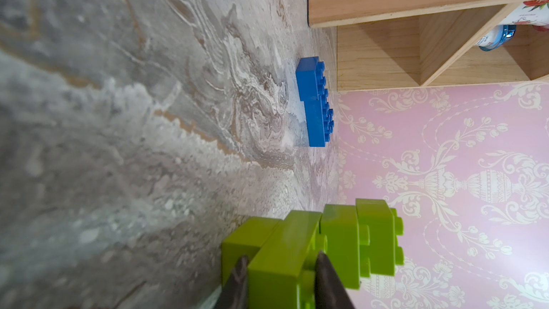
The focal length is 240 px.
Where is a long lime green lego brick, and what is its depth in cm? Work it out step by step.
Position in the image: (282, 266)
Endpoints: (249, 279), (314, 279)
Size in the image = 314 - 249 = 65 px
Actual size: about 2.3 cm
Depth = focal length * actual size / size in the image = 240 * 2.3 / 65 = 8.5 cm
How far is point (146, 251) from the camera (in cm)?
7.0
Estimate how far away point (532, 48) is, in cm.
51.4
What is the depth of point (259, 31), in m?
0.150
